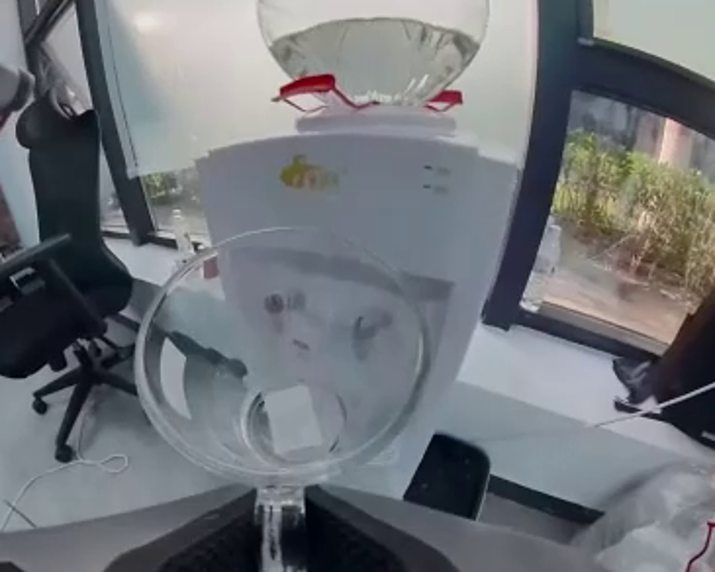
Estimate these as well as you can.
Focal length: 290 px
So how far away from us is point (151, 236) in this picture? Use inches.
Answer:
53.3 in.
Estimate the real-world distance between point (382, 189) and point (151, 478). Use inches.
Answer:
40.0 in.
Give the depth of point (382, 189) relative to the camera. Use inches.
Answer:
8.9 in.
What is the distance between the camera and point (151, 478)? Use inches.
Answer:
25.4 in.
